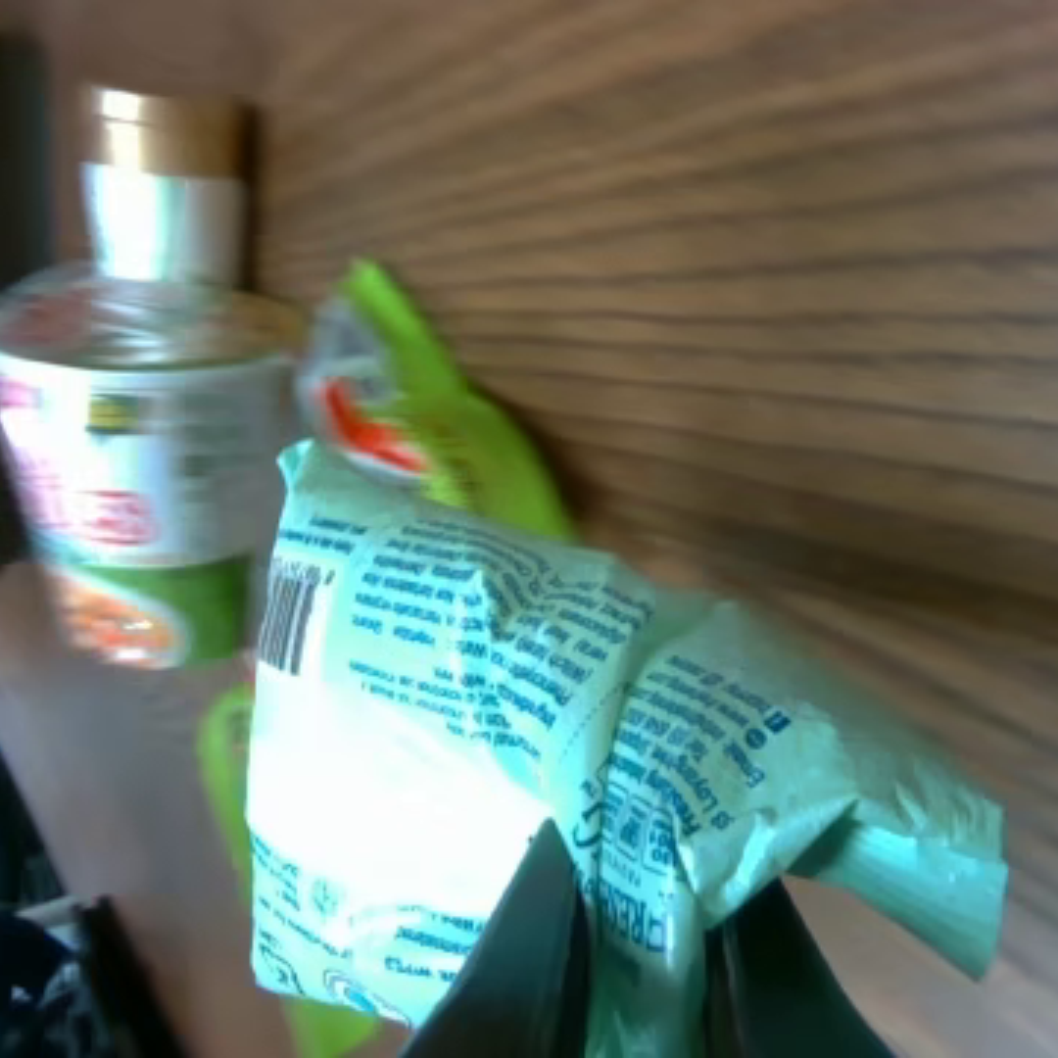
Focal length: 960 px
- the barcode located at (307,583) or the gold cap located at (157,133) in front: the barcode
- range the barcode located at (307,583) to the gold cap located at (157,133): 27 cm
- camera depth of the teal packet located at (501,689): 9 cm
